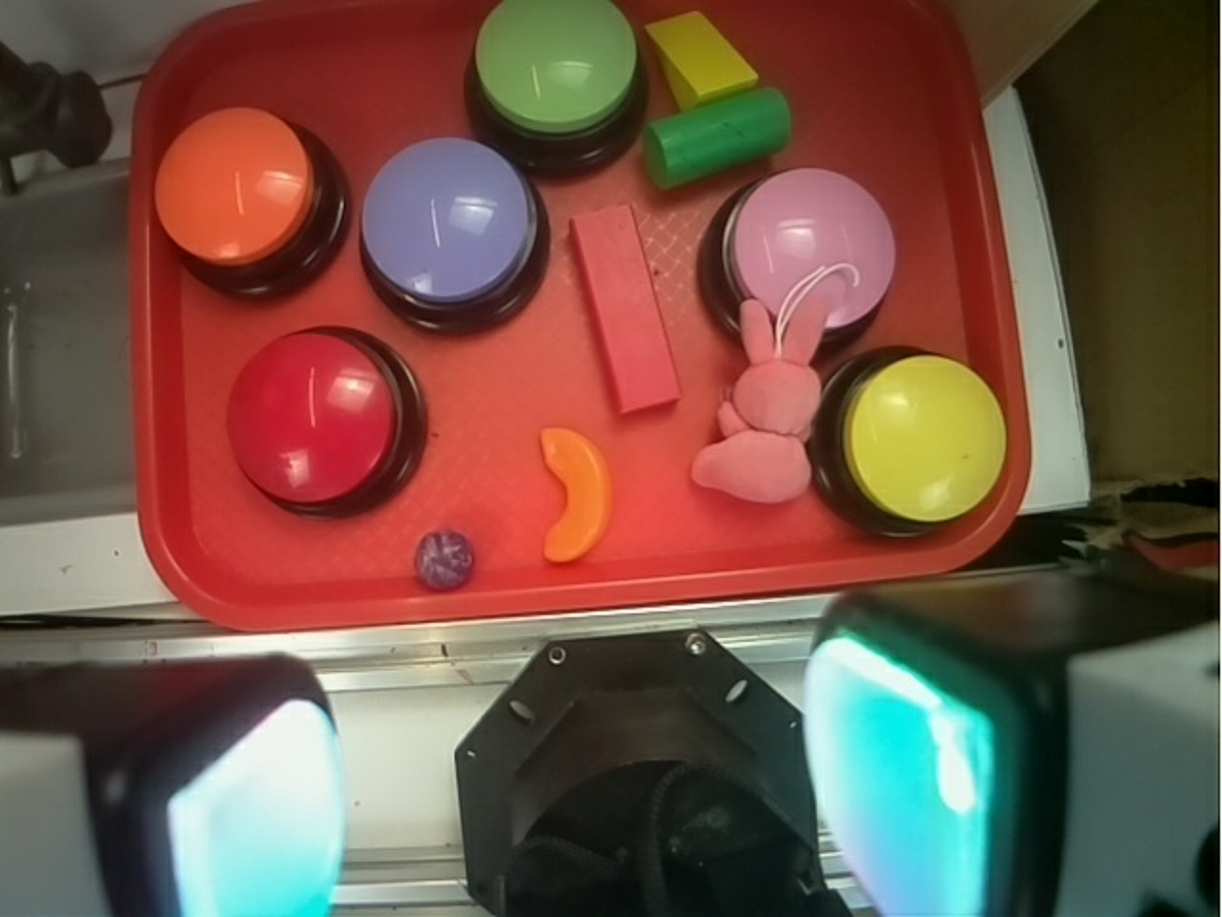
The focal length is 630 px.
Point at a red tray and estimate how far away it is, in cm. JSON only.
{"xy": [172, 554], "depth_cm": 27.7}
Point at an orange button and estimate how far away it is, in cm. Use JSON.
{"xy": [233, 186], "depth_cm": 26.4}
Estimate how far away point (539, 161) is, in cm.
29.0
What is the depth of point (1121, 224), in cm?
27.9
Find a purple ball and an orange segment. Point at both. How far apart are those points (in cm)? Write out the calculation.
Purple ball: pixel (445, 558), depth ≈ 27.2 cm
Orange segment: pixel (575, 491), depth ≈ 28.6 cm
Difference across the image ≈ 6.3 cm
Depth difference = 28.6 − 27.2 = 1.4 cm
Total distance = √(difference across the image² + depth difference²) = √(6.3² + 1.4²) = 6.5 cm
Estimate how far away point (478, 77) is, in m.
0.274
